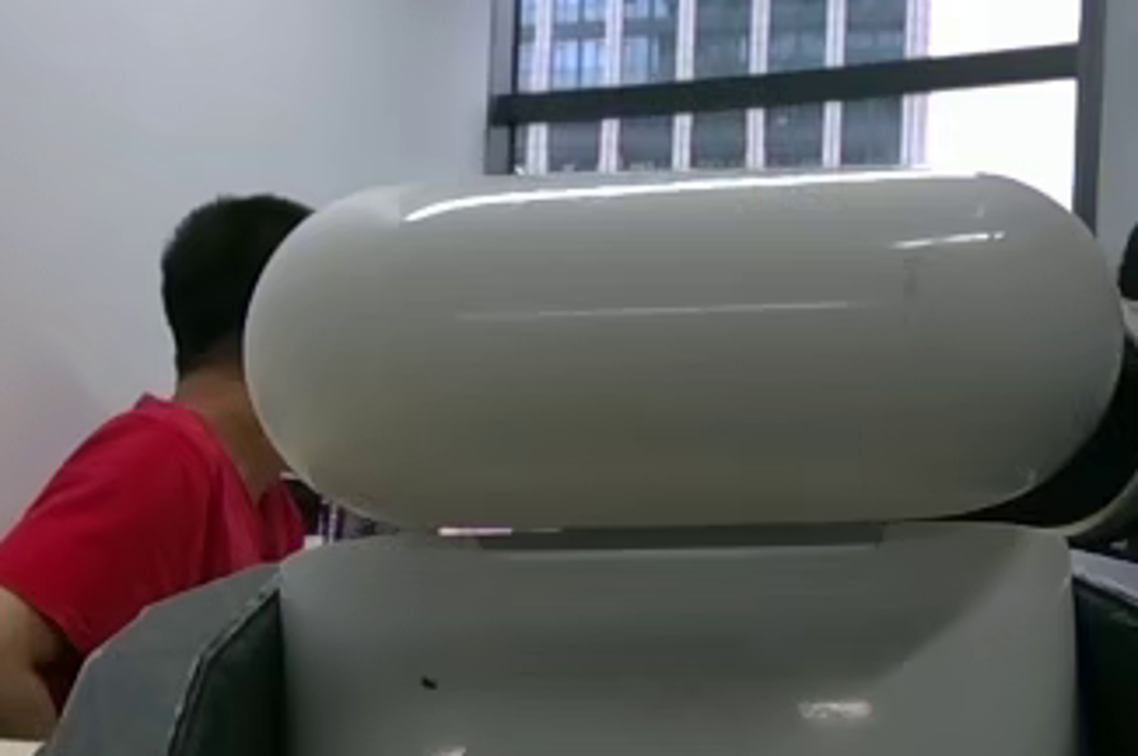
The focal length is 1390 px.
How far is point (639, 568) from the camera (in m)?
0.085
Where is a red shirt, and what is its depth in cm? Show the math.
Pixel: (148, 512)
Opposite edges: (23, 601), (232, 466)
Apparent span = √((232 − 23)² + (601 − 466)²) = 249 px
Physical span ≈ 18.7 cm
Distance from the camera = focal length × physical span / apparent span = 1390 × 18.7 / 249 = 104.4 cm
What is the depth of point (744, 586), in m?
0.084
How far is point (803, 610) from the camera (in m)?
0.083
